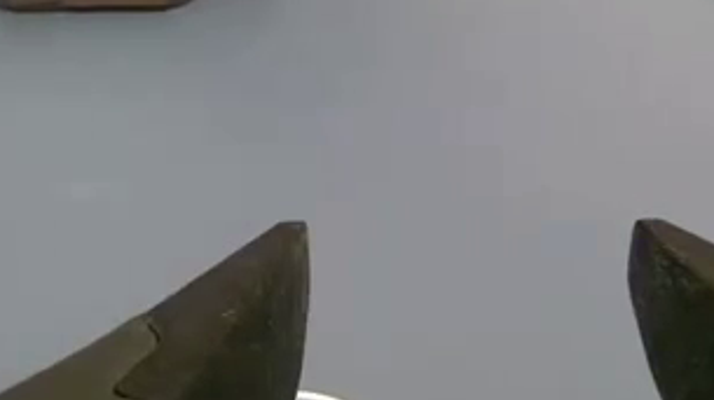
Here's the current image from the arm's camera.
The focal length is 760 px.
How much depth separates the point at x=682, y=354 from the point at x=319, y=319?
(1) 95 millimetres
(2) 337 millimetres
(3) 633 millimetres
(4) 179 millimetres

4

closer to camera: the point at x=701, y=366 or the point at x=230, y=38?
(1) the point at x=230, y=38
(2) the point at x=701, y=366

2

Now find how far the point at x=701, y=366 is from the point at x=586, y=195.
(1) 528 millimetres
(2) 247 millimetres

2

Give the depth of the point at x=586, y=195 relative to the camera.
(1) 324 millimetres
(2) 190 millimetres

1

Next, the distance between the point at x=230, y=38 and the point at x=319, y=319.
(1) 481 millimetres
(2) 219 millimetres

2

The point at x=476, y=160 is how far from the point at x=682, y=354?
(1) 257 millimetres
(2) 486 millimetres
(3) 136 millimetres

1

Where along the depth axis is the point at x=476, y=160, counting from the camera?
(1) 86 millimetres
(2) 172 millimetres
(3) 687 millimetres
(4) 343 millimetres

4

